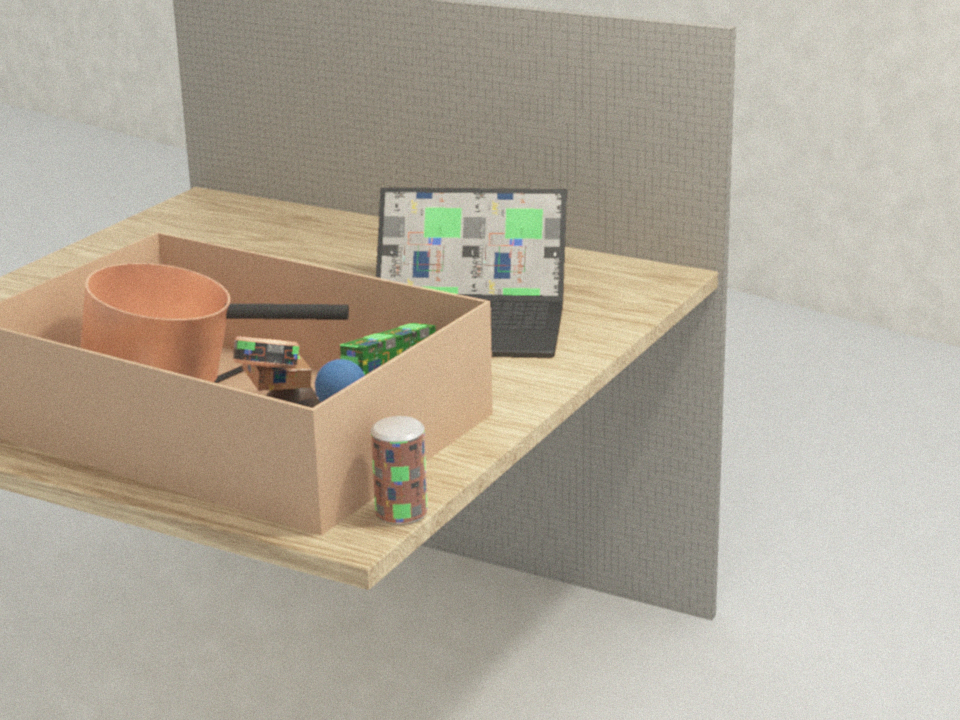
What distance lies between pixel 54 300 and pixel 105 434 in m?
0.310

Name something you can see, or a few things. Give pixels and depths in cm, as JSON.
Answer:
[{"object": "laptop", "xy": [483, 255], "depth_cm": 286.6}, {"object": "can", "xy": [399, 470], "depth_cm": 216.4}]

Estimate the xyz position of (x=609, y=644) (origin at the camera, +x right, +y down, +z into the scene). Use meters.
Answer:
(0.232, 0.511, 3.182)

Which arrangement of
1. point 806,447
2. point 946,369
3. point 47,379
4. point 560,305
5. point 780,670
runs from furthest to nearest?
point 946,369, point 806,447, point 780,670, point 560,305, point 47,379

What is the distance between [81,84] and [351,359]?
170.93 inches

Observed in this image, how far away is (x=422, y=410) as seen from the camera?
2.325 m

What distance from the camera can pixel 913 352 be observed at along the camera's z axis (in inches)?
171.08

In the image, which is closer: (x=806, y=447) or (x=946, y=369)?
(x=806, y=447)

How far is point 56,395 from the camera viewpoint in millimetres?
2356

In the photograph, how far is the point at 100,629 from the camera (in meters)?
3.269

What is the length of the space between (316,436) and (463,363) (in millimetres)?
328

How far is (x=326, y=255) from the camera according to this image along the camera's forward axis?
3.098 meters

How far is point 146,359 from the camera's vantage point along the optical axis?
240.4 centimetres

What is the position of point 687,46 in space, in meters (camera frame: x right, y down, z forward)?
(0.334, -0.505, 2.857)

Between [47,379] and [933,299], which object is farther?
[933,299]

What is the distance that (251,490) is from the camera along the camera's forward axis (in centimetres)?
221.8

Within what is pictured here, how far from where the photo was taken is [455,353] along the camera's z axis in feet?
7.770

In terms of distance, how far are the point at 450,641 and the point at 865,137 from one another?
72.82 inches
